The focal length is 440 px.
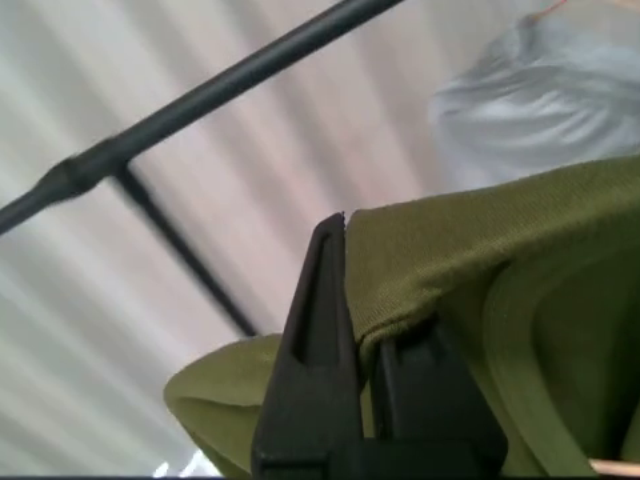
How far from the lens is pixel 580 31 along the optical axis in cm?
41.2

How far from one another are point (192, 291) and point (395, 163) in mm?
648

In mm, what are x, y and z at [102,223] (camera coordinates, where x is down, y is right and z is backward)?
(-41, -542, -1056)

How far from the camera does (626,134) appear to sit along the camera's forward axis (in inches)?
16.07

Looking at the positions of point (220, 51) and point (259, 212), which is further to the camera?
point (259, 212)

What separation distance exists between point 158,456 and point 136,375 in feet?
1.265

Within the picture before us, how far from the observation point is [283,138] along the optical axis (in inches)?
40.58

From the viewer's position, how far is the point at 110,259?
1105 millimetres

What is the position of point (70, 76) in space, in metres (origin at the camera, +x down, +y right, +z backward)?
(-0.345, -0.528, -0.892)

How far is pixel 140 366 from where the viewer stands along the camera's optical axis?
1.280 m

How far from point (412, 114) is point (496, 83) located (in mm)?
619

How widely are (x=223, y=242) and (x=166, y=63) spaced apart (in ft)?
1.489

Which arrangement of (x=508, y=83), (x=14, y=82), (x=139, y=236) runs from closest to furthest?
(x=508, y=83) < (x=14, y=82) < (x=139, y=236)

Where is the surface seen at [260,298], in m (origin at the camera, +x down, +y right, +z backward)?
(0.170, -0.173, -1.247)

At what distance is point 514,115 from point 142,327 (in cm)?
111.0

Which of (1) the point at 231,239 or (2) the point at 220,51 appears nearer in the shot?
(2) the point at 220,51

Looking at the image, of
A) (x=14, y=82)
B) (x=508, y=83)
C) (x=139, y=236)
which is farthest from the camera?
(x=139, y=236)

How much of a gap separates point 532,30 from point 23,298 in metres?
1.256

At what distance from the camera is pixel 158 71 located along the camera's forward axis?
912mm

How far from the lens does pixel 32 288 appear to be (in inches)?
43.30

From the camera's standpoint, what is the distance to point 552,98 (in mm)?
434

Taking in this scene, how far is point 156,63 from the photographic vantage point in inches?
35.58

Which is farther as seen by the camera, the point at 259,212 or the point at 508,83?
the point at 259,212
